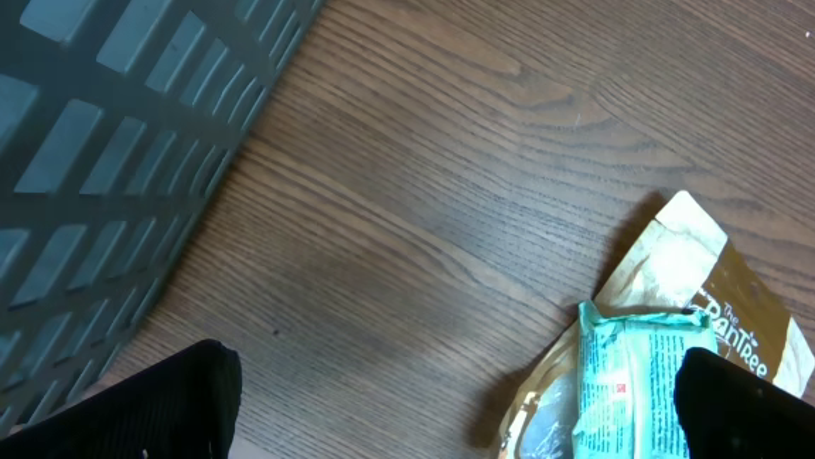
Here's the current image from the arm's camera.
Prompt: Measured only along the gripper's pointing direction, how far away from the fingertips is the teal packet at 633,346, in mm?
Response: 120

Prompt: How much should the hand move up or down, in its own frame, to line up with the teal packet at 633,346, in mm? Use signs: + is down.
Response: 107

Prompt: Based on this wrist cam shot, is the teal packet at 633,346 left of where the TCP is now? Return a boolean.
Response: false

